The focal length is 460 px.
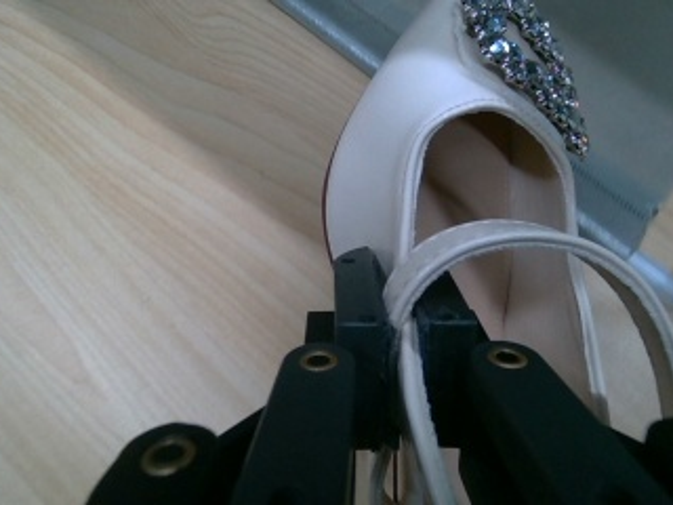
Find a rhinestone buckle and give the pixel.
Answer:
(533, 64)

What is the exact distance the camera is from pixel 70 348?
18.9 cm

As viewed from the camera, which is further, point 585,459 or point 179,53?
point 179,53

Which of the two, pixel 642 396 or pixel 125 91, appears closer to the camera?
pixel 642 396

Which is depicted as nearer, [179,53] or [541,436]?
[541,436]

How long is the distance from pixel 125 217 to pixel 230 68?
89 mm

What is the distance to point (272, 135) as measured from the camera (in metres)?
0.217

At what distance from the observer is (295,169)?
0.213 meters

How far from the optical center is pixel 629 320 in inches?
7.75

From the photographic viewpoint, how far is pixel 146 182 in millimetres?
210

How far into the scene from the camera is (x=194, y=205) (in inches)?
8.15

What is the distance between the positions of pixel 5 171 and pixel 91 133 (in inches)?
1.62

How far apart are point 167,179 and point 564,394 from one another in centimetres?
19.1

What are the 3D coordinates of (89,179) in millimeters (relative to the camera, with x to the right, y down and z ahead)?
(-112, -33, 209)

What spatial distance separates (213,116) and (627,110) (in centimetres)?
20.3

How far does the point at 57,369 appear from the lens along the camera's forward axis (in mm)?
187

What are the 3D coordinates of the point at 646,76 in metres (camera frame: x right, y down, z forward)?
(0.158, -0.089, 0.227)

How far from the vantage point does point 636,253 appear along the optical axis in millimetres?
200
